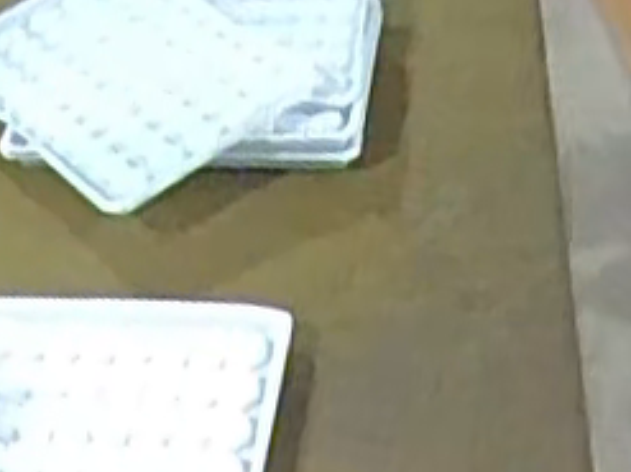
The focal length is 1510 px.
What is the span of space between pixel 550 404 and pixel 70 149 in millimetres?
193

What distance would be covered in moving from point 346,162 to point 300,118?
0.073 ft

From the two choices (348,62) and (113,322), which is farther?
(348,62)

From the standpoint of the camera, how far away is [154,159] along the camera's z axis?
1.716 ft

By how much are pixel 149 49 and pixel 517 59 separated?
0.14m

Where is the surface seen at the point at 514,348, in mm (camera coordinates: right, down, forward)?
(60, 34, 469)

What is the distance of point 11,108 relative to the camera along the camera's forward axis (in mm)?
560

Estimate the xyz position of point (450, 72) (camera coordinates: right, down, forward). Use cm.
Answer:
(5.0, -6.1, 57.2)

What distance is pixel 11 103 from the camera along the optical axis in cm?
56.0

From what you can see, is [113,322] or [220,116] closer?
[113,322]

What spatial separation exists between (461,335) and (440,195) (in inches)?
2.66

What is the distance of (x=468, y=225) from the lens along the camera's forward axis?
511mm

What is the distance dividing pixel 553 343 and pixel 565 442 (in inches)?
1.38

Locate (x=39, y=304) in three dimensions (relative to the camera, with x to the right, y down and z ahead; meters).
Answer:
(-0.088, 0.022, 0.478)

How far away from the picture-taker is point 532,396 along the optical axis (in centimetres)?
45.8

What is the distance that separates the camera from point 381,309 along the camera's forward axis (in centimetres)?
48.3

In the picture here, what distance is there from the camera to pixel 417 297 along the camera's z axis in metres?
0.49

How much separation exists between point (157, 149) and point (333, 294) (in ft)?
0.29

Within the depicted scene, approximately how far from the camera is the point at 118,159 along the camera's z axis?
0.53 meters

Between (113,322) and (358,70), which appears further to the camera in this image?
(358,70)

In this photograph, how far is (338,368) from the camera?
46.7cm
